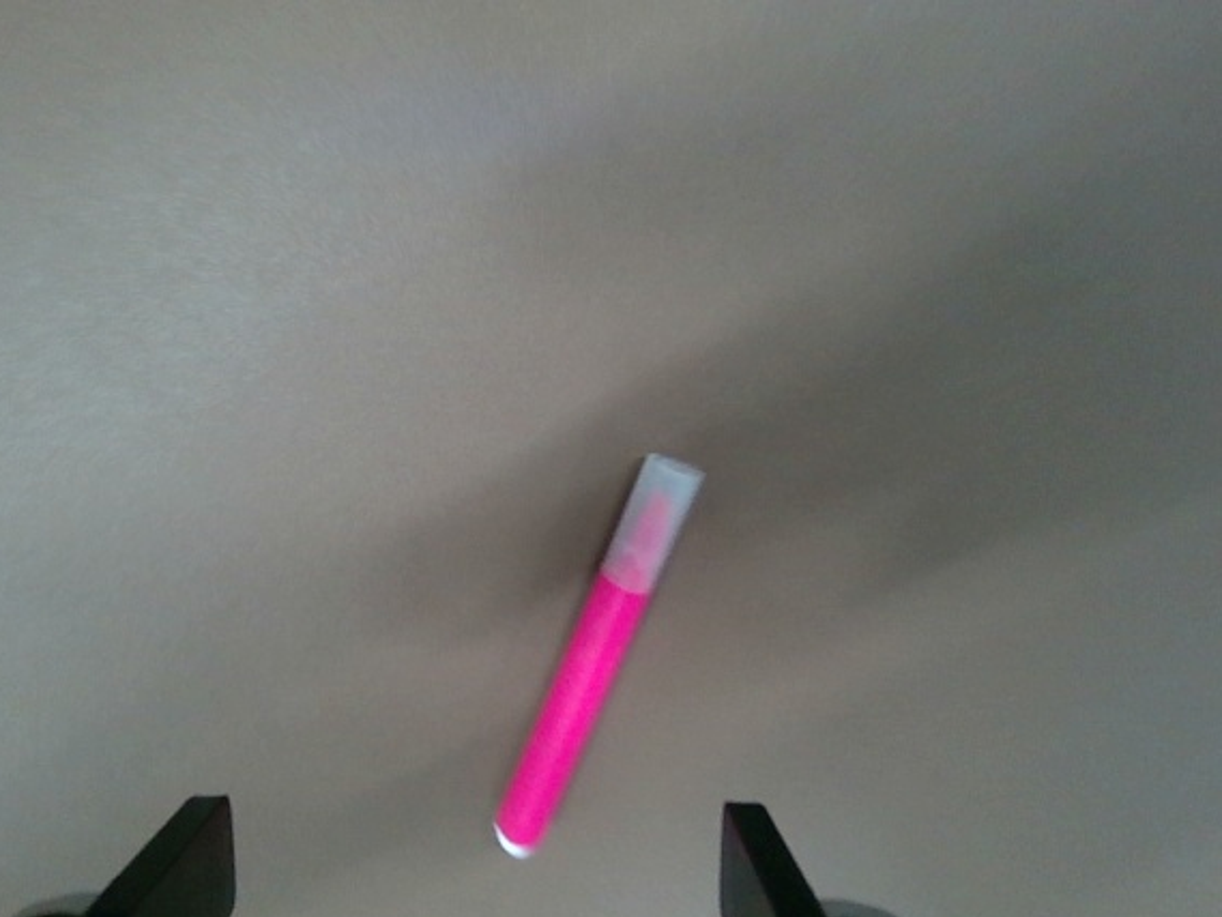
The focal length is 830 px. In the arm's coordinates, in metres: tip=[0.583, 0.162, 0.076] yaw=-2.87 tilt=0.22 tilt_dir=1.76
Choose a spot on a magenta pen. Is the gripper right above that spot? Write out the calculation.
Magenta pen: pixel (593, 664)
Spot straight below the gripper: (505, 630)
Offset right in the image ≈ 0.026 m
Offset up in the image ≈ -0.005 m
Image right, in the arm's axes = (cos(yaw), sin(yaw)) = (cos(-2.87), sin(-2.87)) = (-0.963, -0.268)
Image up, in the arm's axes = (-sin(yaw), cos(yaw)) = (0.268, -0.963)
Move = offset right · image right + offset up · image up = 0.026 · (-0.963, -0.268) + (-0.005) · (0.268, -0.963) = (-0.026, -0.002) m
New position = tip + move = (0.583, 0.162) + (-0.026, -0.002) = (0.557, 0.160) m
Length of the move = √((-0.026)² + (-0.002)²) = 0.026 m
Lined up (within 0.02 m)? 0.026 ≥ 0.02, so no
